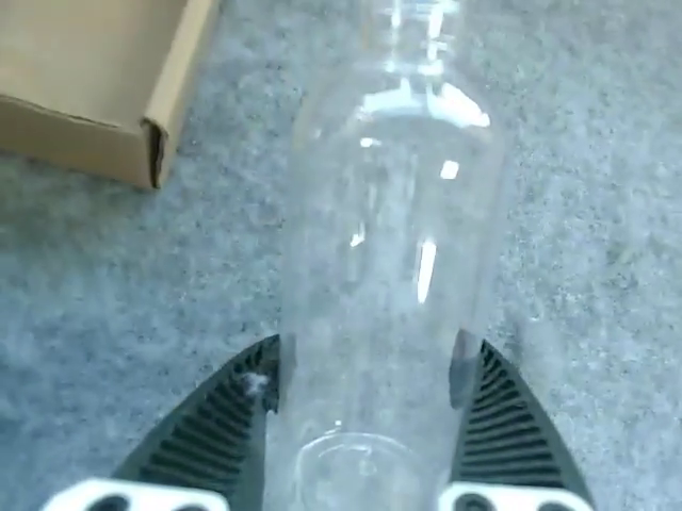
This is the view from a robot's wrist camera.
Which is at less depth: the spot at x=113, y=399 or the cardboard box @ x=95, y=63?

The spot at x=113, y=399.

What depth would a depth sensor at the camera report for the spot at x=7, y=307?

13.1 cm.

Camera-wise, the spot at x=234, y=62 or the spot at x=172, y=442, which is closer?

The spot at x=172, y=442.

